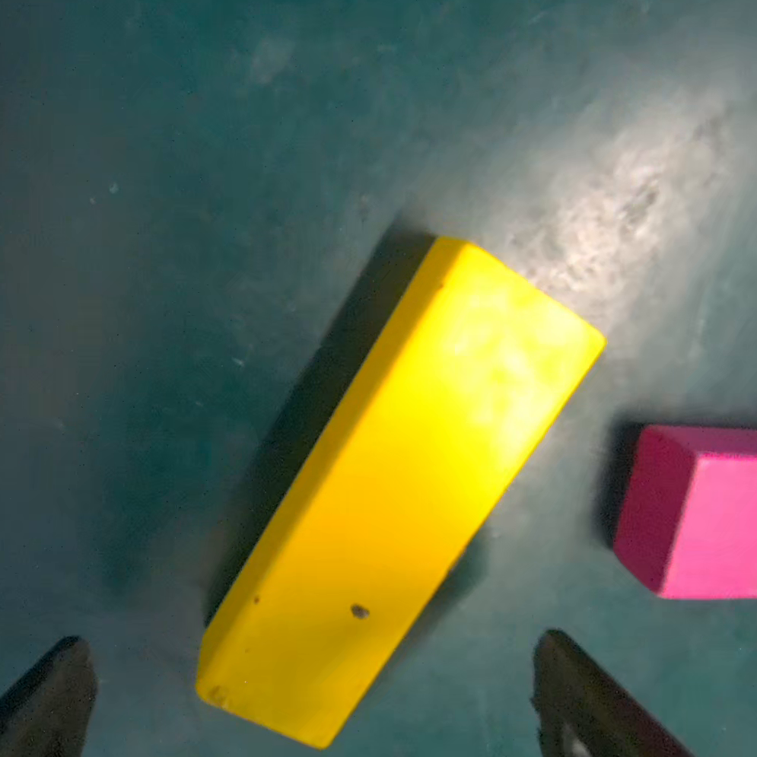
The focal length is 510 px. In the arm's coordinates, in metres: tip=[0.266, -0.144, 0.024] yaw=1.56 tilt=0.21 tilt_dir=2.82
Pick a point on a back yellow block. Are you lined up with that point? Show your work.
Back yellow block: pixel (481, 356)
Where the gripper would land: (313, 634)
Gap right in the picture ≈ 0.025 m
Gap up in the picture ≈ 0.051 m
Picture right, in the arm's axes = (cos(yaw), sin(yaw)) = (cos(1.56), sin(1.56)) = (0.011, 1.000)
Picture up, in the arm's axes = (-sin(yaw), cos(yaw)) = (-1.000, 0.011)
Move = gap right × picture right + gap up × picture up = 0.025 × (0.011, 1.000) + 0.051 × (-1.000, 0.011) = (-0.051, 0.026) m
New position = tip + move = (0.266, -0.144) + (-0.051, 0.026) = (0.215, -0.118) m
Distance to move = √((-0.051)² + 0.026²) = 0.057 m
Lined up (within 0.02 m)? 0.057 ≥ 0.02, so no
